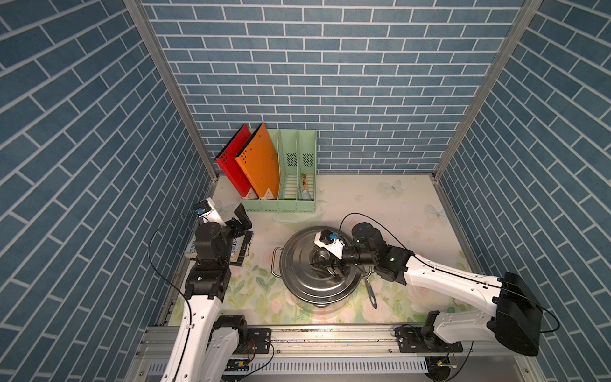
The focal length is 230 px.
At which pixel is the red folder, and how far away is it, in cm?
(226, 160), 88.7 cm
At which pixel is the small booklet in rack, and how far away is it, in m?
(305, 195), 1.119 m
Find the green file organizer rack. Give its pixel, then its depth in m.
(297, 181), 1.163 m
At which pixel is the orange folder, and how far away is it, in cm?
(257, 160), 91.7 cm
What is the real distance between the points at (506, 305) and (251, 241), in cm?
82.7
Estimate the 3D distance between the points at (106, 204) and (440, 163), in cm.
134.0
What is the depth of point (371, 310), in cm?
81.5
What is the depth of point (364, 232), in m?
0.591
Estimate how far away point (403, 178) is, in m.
1.264
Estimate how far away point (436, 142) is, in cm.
112.5
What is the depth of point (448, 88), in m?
0.927
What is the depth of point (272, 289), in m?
0.853
